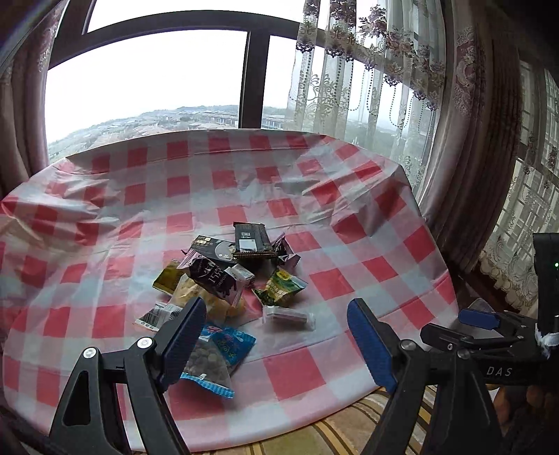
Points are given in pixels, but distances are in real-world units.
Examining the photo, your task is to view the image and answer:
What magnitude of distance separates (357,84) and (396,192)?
0.539m

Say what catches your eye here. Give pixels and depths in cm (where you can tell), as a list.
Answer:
- blue packet (217,357): 19.1 cm
- red-and-white checked tablecloth (349,251): 39.5 cm
- window (147,76)
- dark chocolate bar (252,241): 33.9 cm
- small clear-wrapped snack (288,317)
- green packet (280,289): 28.8 cm

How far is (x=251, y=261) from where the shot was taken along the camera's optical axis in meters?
0.326

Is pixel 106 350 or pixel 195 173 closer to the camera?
pixel 106 350

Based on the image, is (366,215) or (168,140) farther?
(168,140)

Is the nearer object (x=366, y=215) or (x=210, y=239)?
(x=210, y=239)

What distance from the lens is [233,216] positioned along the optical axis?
443mm

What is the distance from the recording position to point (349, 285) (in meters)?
0.324

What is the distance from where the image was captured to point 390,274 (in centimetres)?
35.0

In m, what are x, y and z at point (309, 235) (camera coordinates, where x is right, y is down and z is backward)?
(0.068, -0.013, -0.426)

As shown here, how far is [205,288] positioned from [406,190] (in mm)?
423

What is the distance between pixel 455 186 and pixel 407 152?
1.094 feet

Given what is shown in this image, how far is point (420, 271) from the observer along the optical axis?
35.1 cm

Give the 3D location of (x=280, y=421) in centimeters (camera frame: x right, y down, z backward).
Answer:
(0.4, 17.4, -15.7)

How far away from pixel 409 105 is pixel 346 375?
1.102 m

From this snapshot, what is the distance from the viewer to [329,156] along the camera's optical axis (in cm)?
54.0

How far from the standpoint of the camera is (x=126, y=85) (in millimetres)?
460

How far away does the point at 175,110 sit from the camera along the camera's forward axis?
1.959 feet
